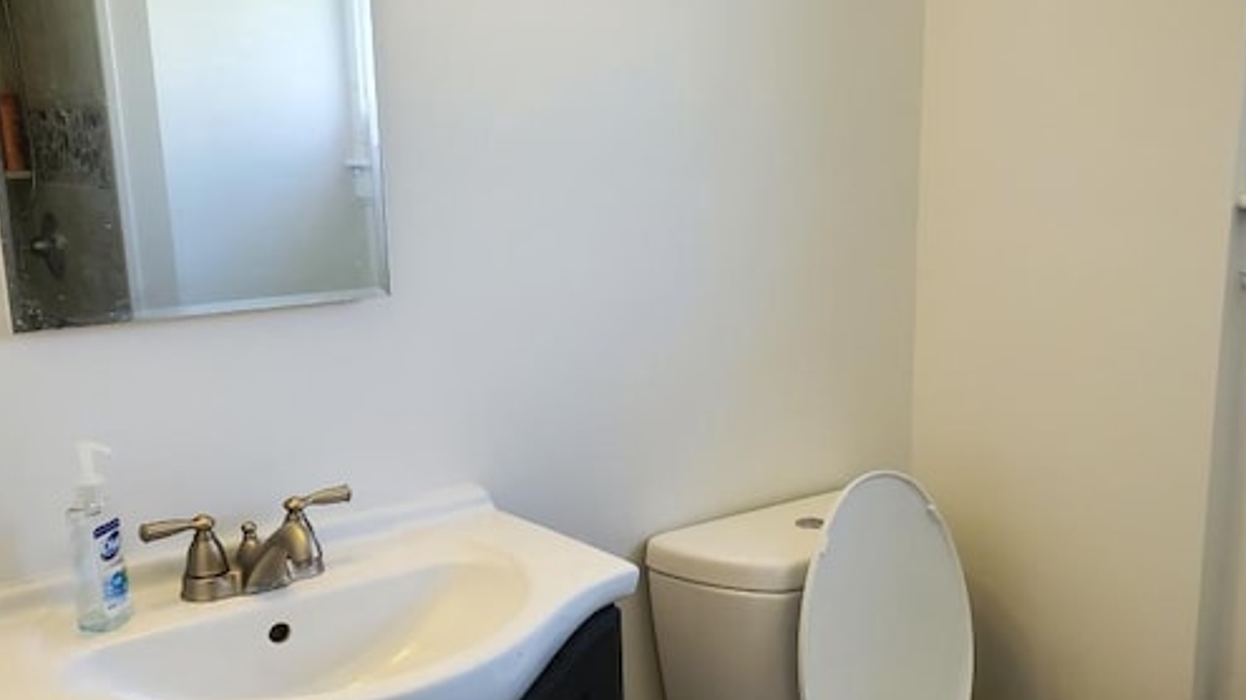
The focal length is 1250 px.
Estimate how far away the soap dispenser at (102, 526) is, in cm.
127.3
